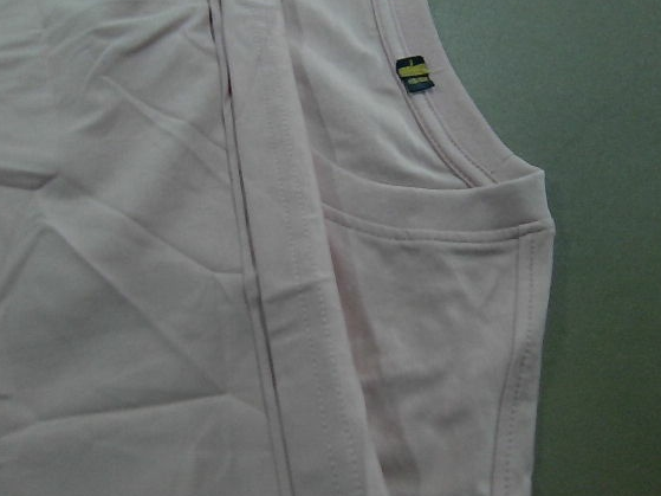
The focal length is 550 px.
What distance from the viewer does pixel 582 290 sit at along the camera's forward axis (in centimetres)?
18.8

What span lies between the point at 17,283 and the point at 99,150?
5.6 cm

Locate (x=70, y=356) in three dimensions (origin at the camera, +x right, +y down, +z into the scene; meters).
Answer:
(-0.085, 0.035, 0.179)

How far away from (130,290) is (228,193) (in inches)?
1.90

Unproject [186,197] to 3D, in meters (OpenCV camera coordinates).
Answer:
(-0.053, -0.019, 0.201)

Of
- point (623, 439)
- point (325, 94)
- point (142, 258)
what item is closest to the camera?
point (623, 439)

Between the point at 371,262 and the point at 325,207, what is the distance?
0.088 feet

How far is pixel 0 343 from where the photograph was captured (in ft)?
0.593

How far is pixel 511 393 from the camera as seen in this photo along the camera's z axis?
173mm

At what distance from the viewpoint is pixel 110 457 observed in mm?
168

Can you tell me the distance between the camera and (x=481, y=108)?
8.50 inches

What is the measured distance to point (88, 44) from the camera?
22.7cm

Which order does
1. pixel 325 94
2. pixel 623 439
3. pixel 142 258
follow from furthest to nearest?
pixel 325 94
pixel 142 258
pixel 623 439

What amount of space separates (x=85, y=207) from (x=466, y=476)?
0.158 metres

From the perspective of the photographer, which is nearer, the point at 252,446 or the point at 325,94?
the point at 252,446

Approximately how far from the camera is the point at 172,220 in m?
0.197

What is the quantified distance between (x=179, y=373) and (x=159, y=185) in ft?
0.229

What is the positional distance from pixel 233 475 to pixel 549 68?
0.194m

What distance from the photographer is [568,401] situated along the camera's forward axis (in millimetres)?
174

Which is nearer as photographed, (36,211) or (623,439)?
(623,439)

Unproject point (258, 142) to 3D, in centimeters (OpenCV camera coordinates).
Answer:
(-2.8, -4.0, 20.8)

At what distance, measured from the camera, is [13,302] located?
7.33 inches
